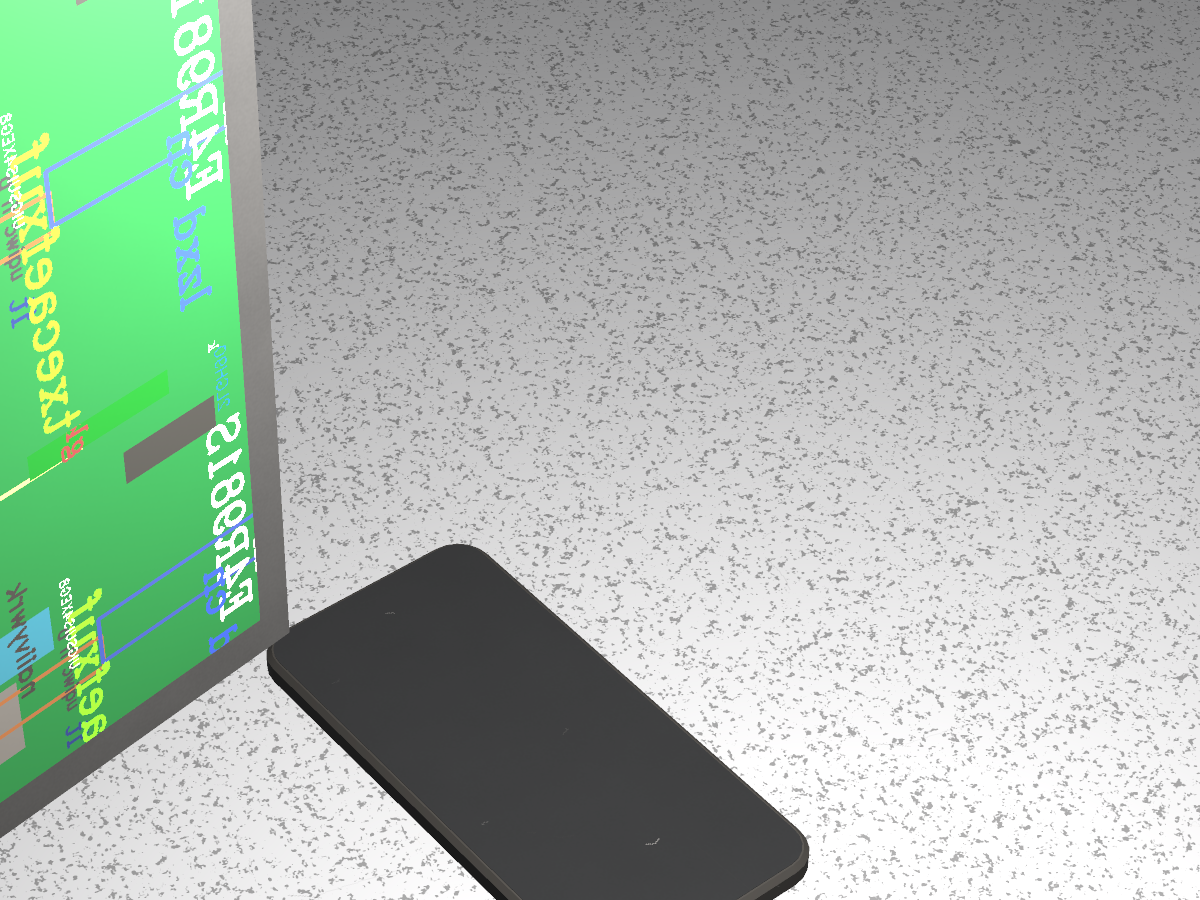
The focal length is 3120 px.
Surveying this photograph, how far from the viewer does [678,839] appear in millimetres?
821

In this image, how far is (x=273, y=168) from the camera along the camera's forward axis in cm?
104.8

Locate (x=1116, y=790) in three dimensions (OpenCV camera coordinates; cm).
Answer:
(14.0, 9.2, 84.8)

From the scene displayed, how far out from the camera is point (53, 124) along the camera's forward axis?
0.58m

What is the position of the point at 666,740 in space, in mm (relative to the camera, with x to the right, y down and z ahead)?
(18, 79, 847)

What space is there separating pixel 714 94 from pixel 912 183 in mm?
82

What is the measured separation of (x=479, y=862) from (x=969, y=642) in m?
0.17

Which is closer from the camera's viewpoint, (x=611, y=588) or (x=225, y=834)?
(x=225, y=834)

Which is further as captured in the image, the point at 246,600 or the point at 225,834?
the point at 225,834

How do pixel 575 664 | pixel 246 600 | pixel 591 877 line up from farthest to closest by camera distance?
1. pixel 575 664
2. pixel 591 877
3. pixel 246 600

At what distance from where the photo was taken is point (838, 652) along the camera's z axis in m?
0.89

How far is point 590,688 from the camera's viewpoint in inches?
33.88

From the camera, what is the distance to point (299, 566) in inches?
35.65

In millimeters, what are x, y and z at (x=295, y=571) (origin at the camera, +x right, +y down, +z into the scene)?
(-88, 35, 904)

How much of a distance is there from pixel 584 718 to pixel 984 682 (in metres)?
0.12

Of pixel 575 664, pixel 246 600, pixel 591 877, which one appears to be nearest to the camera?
pixel 246 600

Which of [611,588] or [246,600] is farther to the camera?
[611,588]

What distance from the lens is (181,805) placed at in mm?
836

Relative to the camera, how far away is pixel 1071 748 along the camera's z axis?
0.86 m

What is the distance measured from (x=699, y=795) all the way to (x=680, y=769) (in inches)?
0.41

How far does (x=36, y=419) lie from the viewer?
61.6cm

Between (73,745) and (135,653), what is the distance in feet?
0.08

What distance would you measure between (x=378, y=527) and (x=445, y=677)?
0.07 m
